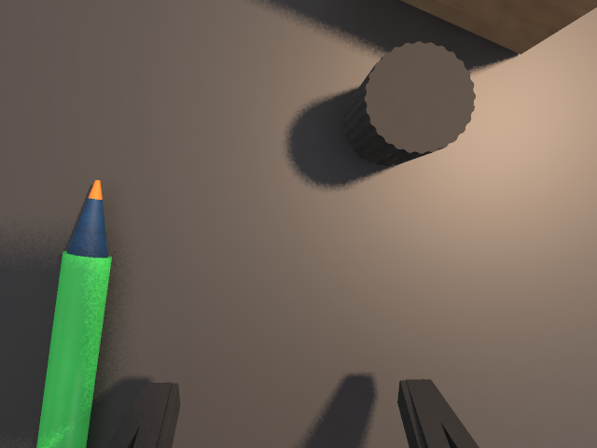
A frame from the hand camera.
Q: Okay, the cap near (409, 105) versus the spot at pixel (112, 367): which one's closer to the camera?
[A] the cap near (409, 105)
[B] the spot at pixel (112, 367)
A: [A]
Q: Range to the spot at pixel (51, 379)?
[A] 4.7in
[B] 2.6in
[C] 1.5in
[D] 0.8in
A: [A]
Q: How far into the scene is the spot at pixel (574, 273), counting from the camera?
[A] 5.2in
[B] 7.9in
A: [A]
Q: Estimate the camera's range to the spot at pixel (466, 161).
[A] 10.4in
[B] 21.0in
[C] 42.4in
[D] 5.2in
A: [D]
